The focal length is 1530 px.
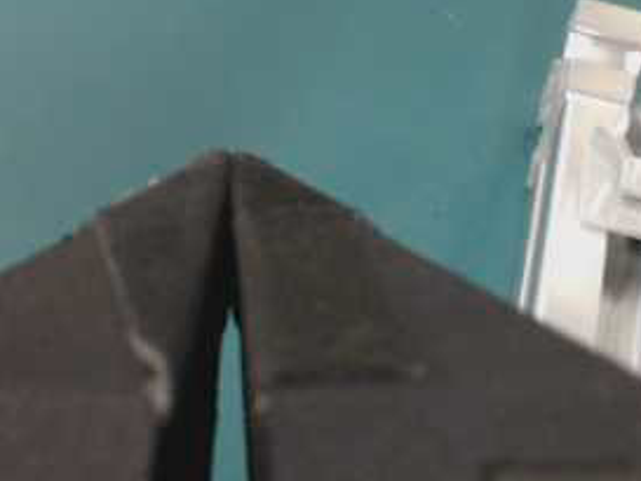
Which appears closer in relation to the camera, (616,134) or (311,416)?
(311,416)

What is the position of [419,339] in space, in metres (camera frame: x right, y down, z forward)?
(0.006, 0.006, 0.093)

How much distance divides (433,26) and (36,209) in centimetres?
10.1

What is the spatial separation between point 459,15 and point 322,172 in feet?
0.191

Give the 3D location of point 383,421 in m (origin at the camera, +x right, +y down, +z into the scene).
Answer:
(0.003, 0.010, 0.084)

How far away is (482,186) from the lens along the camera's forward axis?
310 millimetres

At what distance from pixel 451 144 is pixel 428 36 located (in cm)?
3.1

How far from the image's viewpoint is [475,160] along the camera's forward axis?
31.4cm

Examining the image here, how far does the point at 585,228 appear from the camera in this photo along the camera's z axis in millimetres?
273

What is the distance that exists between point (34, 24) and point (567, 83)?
0.111 meters

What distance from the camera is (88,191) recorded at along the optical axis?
294 mm

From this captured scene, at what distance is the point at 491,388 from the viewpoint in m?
0.087

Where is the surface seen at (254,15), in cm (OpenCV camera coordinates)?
(-1.4, -4.9, 33.0)

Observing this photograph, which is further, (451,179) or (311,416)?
(451,179)

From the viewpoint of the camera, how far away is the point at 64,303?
9.8 cm

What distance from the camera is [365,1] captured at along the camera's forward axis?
338mm

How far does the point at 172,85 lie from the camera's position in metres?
0.314

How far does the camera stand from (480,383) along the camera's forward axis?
0.088 meters

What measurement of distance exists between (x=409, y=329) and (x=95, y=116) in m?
0.219

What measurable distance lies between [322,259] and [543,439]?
30 mm
